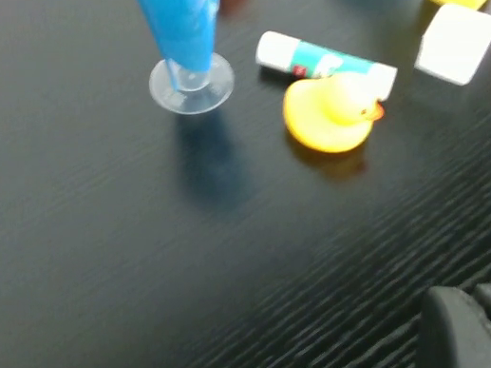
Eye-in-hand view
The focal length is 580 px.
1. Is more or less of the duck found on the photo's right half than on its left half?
More
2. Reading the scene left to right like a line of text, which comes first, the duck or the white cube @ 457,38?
The duck
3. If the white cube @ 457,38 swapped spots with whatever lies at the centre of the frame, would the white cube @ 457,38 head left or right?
Left
